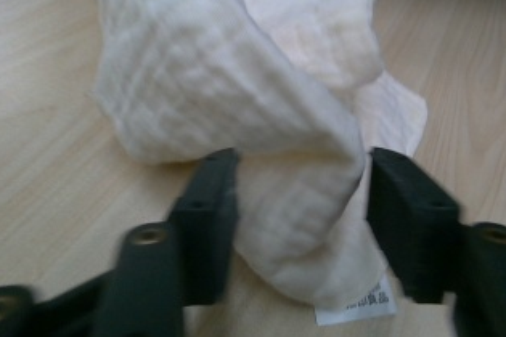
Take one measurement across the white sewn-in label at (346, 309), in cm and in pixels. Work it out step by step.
Real span ≈ 2.8 cm
Endpoints: (315, 320), (392, 294)
Apparent span = √((392 - 315)² + (320 - 294)²) = 81 px
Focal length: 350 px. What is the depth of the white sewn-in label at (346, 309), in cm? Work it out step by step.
Depth = focal length × real span / apparent span = 350 × 2.8 / 81 = 12.1 cm
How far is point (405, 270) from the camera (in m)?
0.072
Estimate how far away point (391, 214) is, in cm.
7.8
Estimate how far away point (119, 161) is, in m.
0.133
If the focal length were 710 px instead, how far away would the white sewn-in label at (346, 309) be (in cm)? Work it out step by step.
Depth = focal length × real span / apparent span = 710 × 2.8 / 81 = 24.5 cm
